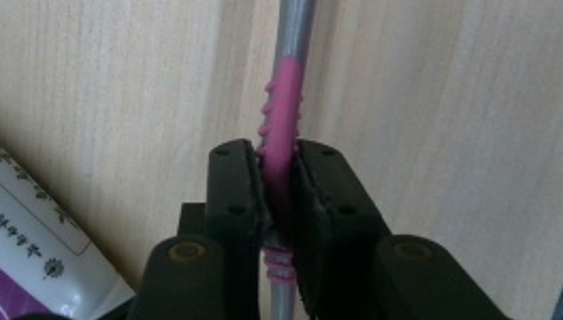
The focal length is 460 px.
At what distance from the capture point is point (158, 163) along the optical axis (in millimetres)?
129

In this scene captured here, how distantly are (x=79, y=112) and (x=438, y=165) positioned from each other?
101 mm

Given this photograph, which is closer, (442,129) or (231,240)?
(231,240)

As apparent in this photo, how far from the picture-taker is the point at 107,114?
12.5 centimetres

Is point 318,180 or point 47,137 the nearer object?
point 318,180

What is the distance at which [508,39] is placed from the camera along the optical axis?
0.12 metres

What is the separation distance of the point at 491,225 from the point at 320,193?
0.08 metres

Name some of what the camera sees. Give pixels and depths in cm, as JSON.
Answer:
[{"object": "toothbrush", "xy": [284, 90], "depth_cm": 8.5}]

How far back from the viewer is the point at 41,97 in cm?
12.2

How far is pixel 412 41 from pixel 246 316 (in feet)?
0.28

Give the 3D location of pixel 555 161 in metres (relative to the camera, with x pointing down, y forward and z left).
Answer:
(0.000, 0.135, -0.075)

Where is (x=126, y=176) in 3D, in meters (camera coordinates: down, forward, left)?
(0.005, 0.130, 0.045)

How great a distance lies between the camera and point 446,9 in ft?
0.40

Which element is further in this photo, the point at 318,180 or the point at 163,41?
the point at 163,41

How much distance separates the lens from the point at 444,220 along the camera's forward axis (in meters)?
0.14

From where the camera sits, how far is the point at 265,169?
3.62 inches

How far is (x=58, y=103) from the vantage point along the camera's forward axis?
0.12 metres

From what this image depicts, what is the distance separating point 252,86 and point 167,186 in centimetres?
3.8
